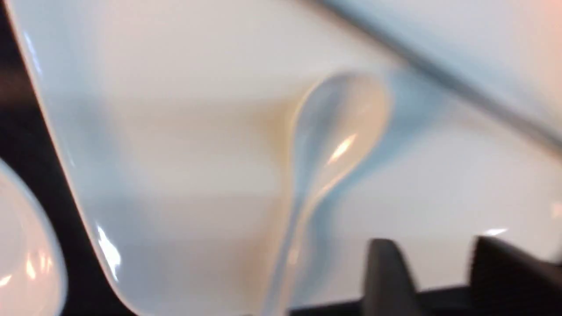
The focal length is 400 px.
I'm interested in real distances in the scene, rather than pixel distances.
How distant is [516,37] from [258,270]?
157 millimetres

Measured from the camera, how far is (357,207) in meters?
0.19

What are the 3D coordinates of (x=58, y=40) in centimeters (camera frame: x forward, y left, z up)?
(16.0, 9.2, 5.0)

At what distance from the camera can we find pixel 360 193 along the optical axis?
191mm

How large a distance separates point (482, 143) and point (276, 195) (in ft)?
0.32

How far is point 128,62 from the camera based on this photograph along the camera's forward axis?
0.17 m

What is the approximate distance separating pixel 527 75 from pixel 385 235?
0.313 ft

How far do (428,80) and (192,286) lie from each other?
144 millimetres

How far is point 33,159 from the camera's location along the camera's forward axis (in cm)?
17.1

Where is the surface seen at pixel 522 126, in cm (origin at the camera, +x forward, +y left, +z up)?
(18.1, -10.5, 1.8)

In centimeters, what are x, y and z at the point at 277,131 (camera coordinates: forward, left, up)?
(18.2, 0.5, 1.6)

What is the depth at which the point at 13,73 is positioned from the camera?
0.16m

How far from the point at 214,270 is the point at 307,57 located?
0.356 ft

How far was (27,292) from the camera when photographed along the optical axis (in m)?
0.19

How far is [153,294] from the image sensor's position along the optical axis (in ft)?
0.61

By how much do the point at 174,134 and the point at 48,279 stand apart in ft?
0.28

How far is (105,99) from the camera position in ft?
0.56

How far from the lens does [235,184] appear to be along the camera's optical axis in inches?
7.42
